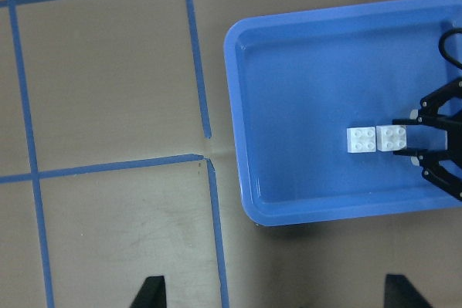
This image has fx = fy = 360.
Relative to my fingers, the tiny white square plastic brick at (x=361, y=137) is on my right.
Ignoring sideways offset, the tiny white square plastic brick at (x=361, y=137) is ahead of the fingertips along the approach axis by 313 mm.
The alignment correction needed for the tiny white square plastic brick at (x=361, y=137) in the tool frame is 134 mm right and 41 mm up.
